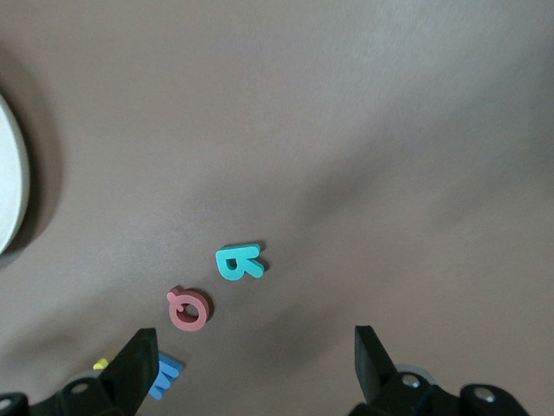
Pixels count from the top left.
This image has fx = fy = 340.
Prompt: The spot at (270, 98): less than 0.58 meters from camera?
Response: yes

Prompt: Between the spot at (317, 346) and the spot at (186, 42), what's the distance (m)? Answer in a sentence.
Response: The 3D distance between the spot at (317, 346) and the spot at (186, 42) comes to 0.248 meters.

Prompt: distance camera the spot at (525, 360)
(in m) Answer in a sentence.
Response: As far as I can tell, the spot at (525, 360) is 0.250 meters from the camera.

Prompt: How far does the spot at (525, 360) sit from the spot at (270, 98) (m)? Answer in a sentence.
Response: The 3D distance between the spot at (270, 98) and the spot at (525, 360) comes to 0.271 meters.

Prompt: For my depth test, please say which of the spot at (186, 42) and the spot at (317, 346) is the farther object. Answer in a sentence.
Response: In this photo, of the spot at (186, 42) and the spot at (317, 346), the more distant one is the spot at (317, 346).

